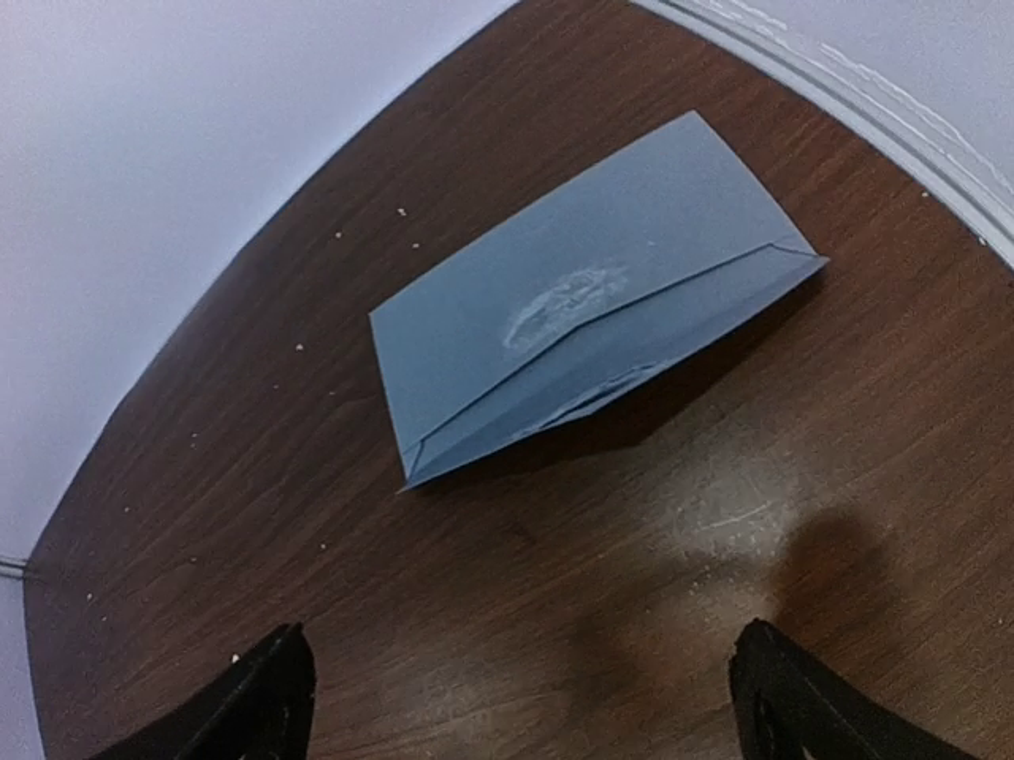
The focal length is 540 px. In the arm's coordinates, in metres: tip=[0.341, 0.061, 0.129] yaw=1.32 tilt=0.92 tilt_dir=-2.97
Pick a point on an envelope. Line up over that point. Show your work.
Envelope: pixel (663, 246)
Going straight down, the gripper lands at: (669, 619)
Error right in the image ~ 0.016 m
Error up in the image ~ 0.163 m
Image right, in the arm's axes = (cos(yaw), sin(yaw)) = (cos(1.32), sin(1.32)) = (0.248, 0.969)
Image up, in the arm's axes = (-sin(yaw), cos(yaw)) = (-0.969, 0.248)
Move = error right * image right + error up * image up = 0.016 * (0.248, 0.969) + 0.163 * (-0.969, 0.248) = (-0.154, 0.056) m
New position = tip + move = (0.341, 0.061) + (-0.154, 0.056) = (0.187, 0.117) m
Length of the move = sqrt((-0.154)**2 + 0.056**2) = 0.164 m
Lined up before the move (within 0.02 m)? 0.164 >= 0.02, so no
